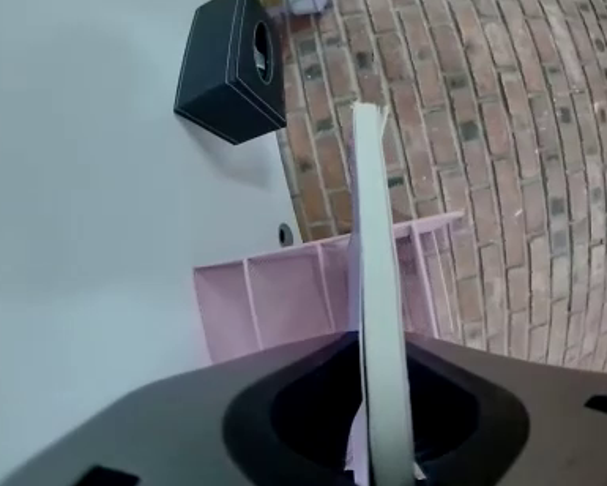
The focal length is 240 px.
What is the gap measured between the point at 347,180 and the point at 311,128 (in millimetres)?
135

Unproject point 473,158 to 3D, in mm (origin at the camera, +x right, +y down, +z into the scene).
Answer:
(324, -163, 362)

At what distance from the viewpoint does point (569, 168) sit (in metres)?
0.276

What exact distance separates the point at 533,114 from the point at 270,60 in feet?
1.668

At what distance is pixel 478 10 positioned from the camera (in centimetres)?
26.2

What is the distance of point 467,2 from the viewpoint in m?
0.265

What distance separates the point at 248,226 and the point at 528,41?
0.673 metres

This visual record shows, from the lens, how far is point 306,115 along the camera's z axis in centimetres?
46.4

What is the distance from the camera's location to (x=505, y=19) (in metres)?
0.243

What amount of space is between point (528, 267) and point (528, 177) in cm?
20.3

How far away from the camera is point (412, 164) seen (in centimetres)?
41.3

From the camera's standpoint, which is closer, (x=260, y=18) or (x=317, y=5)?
(x=260, y=18)

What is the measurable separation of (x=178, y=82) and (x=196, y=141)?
0.081 meters

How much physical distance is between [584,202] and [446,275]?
0.367m

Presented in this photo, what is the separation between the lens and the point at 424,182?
0.412 metres

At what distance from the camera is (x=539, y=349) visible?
39.9cm

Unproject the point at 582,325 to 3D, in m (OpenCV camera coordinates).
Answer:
(0.688, 0.255, 0.336)

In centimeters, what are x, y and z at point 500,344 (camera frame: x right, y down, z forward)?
(46.1, 27.4, 43.8)

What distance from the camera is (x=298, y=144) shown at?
1.595 ft
